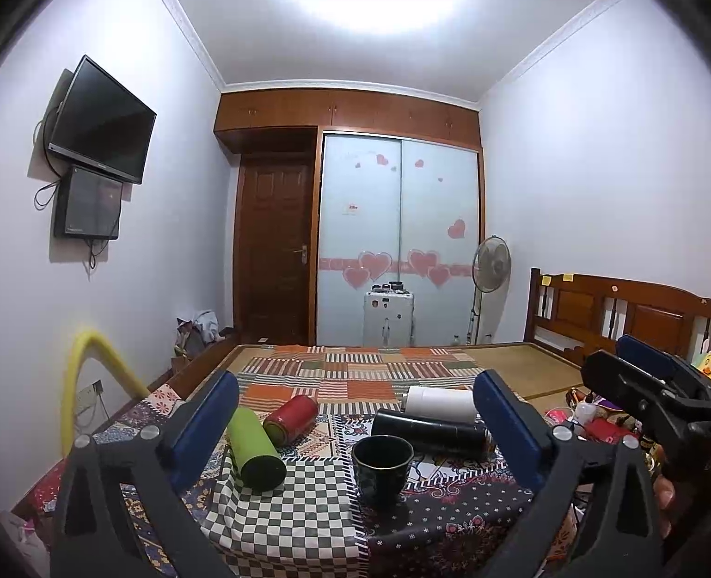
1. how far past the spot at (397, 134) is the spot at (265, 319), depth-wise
0.71m
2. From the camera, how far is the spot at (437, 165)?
2.37m
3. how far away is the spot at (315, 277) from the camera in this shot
2.39m
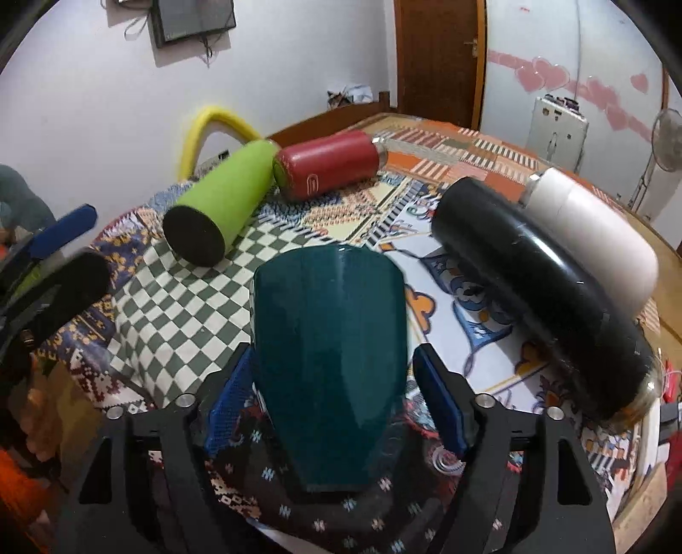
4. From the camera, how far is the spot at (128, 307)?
0.19m
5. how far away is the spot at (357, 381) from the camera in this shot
0.09m
